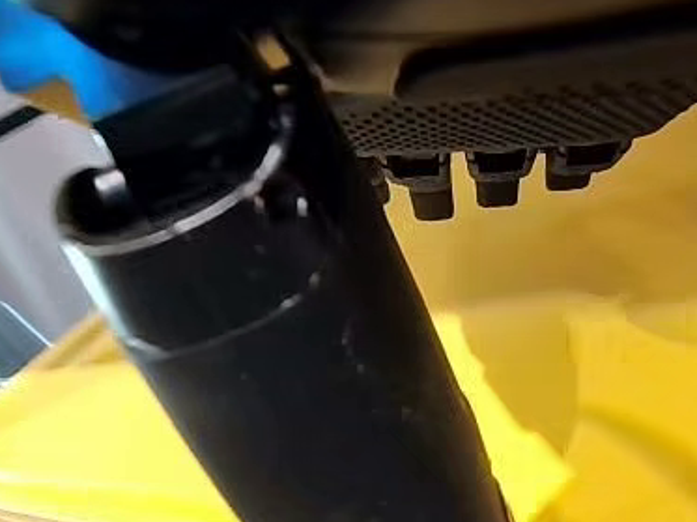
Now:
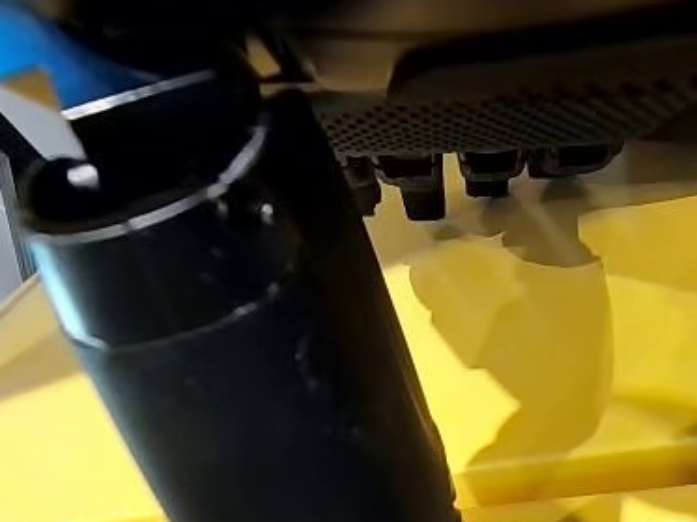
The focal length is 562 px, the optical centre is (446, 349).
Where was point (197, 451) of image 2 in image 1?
on the gripper
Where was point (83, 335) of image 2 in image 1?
on the gripper
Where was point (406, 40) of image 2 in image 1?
on the gripper
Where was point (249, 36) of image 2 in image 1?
on the gripper
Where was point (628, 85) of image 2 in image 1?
on the gripper
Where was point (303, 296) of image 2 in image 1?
on the gripper
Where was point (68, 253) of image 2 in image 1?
on the gripper
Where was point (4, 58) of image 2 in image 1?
on the gripper
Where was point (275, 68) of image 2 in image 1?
on the gripper
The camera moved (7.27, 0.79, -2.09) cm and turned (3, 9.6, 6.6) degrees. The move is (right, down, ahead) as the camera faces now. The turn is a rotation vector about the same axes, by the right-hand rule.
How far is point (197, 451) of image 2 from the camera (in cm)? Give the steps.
In image 1: it moves with the camera, so can't triangulate
Depth by eye ≈ 6.2 cm
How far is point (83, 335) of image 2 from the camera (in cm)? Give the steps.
In image 1: it moves with the camera, so can't triangulate
Depth by eye ≈ 5.5 cm
